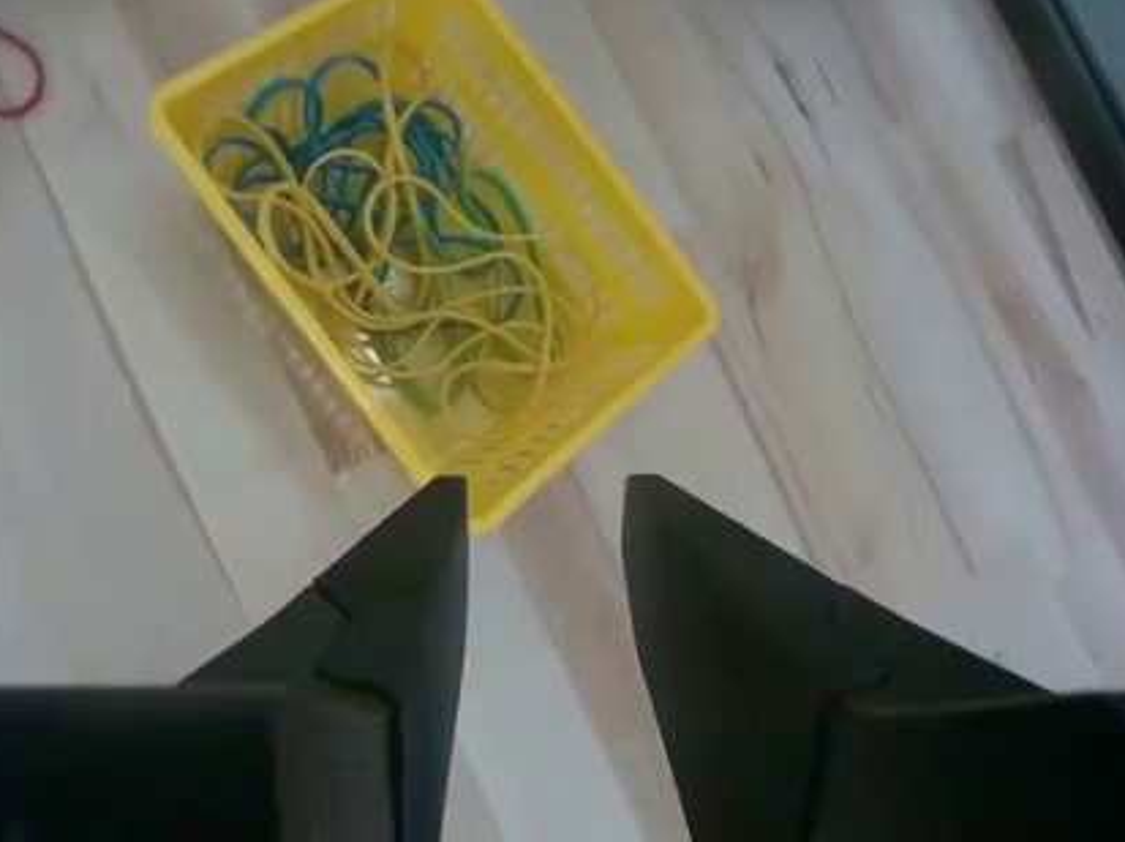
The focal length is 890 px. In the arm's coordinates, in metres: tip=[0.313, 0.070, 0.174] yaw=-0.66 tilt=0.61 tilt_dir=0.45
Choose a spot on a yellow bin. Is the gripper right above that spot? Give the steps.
Yellow bin: at (420, 9)
Going straight down, the gripper lands at: (319, 517)
Error right in the image ≈ 0.021 m
Error up in the image ≈ 0.165 m
Image right, in the arm's axes = (cos(yaw), sin(yaw)) = (cos(-0.66), sin(-0.66)) = (0.790, -0.613)
Image up, in the arm's axes = (-sin(yaw), cos(yaw)) = (0.613, 0.790)
Move = error right × image right + error up × image up = 0.021 × (0.790, -0.613) + 0.165 × (0.613, 0.790) = (0.118, 0.117) m
Goal = tip + move = (0.313, 0.070) + (0.118, 0.117) = (0.431, 0.187) m
Length of the move = √(0.118² + 0.117²) = 0.166 m
Lined up (within 0.02 m)? 0.166 ≥ 0.02, so no
